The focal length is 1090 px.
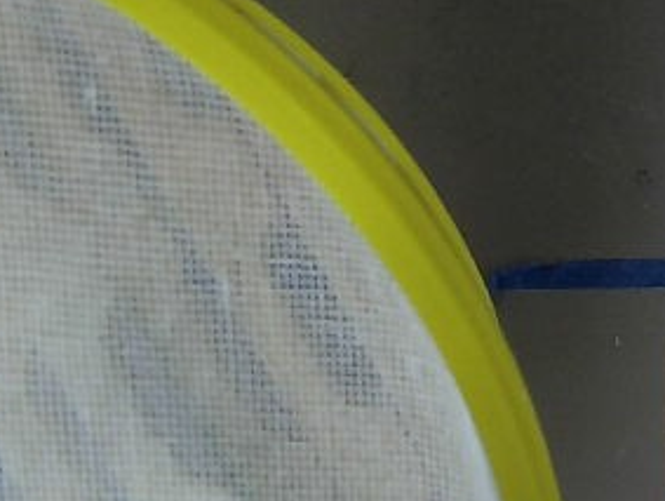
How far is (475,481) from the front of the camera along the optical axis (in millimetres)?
157

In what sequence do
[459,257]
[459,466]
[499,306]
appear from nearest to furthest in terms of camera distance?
[459,257] < [459,466] < [499,306]

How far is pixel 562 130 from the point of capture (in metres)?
0.340

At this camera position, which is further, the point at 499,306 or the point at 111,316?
the point at 499,306

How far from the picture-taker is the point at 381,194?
12.5cm

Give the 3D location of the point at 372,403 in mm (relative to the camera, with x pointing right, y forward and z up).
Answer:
(6, 163, -23)

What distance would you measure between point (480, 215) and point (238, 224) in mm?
199

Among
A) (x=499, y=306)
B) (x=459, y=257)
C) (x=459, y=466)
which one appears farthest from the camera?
(x=499, y=306)

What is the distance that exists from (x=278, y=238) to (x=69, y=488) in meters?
0.052

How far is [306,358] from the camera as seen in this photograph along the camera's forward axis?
6.44 inches

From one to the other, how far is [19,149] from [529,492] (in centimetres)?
8.8

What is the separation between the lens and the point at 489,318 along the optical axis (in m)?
0.133

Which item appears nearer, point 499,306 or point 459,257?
point 459,257

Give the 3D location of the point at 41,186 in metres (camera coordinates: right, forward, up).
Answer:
(-0.042, 0.165, 0.009)

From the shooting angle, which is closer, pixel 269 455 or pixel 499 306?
pixel 269 455

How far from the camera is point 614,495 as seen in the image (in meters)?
0.372

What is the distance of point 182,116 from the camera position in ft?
0.514

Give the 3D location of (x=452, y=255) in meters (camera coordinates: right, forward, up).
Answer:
(0.014, 0.131, -0.001)

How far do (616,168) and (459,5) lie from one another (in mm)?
73

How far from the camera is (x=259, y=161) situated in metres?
0.156

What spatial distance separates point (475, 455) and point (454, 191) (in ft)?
0.667

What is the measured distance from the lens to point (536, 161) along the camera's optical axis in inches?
13.53

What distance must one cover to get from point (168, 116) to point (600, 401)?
246 mm
